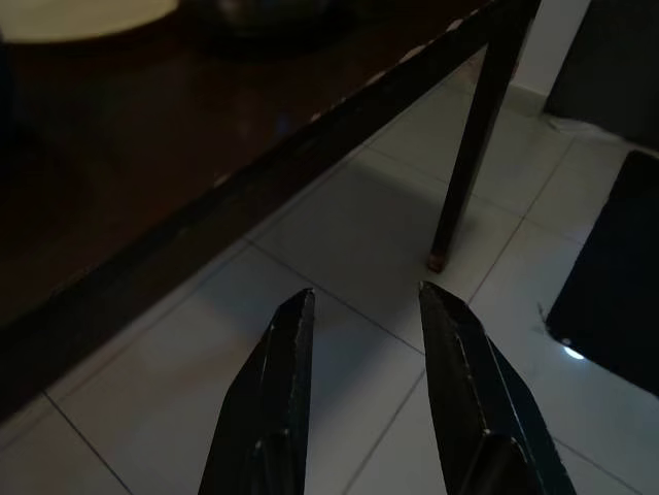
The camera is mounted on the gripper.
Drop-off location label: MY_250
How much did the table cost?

Can't tell from the photo.

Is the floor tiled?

Yes, the floor is tiled.

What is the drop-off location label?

The drop-off location label is MY_250.

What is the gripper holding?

Nothing, it's empty.

Estimate the distance between the camera and the table leg near (470, 156). Answer in inches. Roughly is fine. Answer in a sentence.

It's roughly 29 inches from the lens.

